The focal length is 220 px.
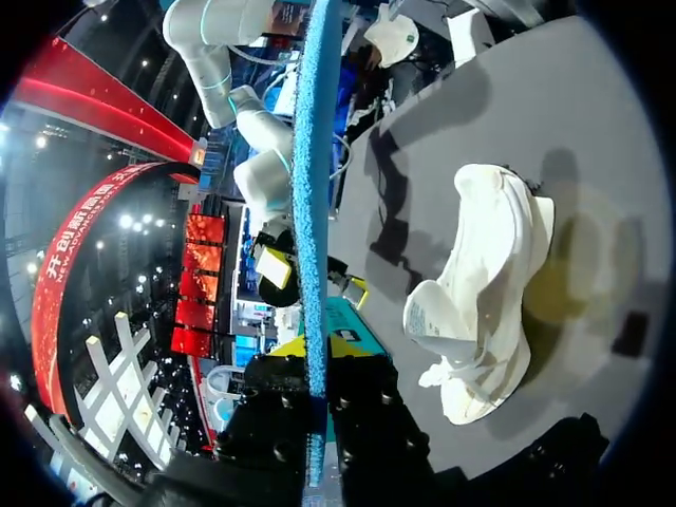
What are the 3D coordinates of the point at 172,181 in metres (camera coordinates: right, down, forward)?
(-4.674, -2.125, 5.180)

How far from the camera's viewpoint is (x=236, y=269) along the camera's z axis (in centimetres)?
644.6

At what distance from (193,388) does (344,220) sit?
7.985 metres

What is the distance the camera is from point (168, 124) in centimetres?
382.4

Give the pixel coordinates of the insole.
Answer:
[315,189]

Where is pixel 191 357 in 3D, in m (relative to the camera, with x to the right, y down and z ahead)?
(-4.501, 3.400, 5.661)

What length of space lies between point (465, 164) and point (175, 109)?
7.392 metres

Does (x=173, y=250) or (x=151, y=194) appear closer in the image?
(x=151, y=194)

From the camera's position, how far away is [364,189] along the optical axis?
706mm

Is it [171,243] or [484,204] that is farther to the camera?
[171,243]

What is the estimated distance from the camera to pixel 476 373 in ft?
0.487

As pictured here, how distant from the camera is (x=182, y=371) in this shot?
18.155 ft

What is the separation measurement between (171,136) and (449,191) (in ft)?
21.200

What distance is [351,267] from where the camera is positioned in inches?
29.12

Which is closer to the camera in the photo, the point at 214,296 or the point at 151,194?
the point at 151,194

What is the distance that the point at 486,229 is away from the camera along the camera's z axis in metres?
0.184

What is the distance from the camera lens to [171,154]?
4409 mm

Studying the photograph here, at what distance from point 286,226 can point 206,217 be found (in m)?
7.053
